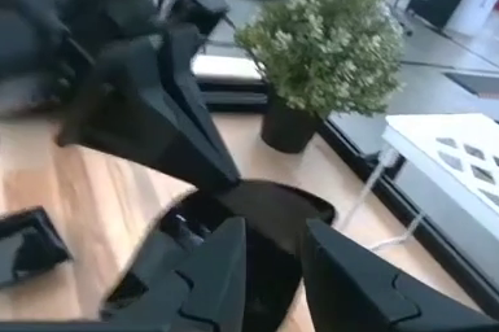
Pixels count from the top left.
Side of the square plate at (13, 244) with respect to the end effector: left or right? left
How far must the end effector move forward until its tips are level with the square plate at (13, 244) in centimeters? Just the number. 17.9
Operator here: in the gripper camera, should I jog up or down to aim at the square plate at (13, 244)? down
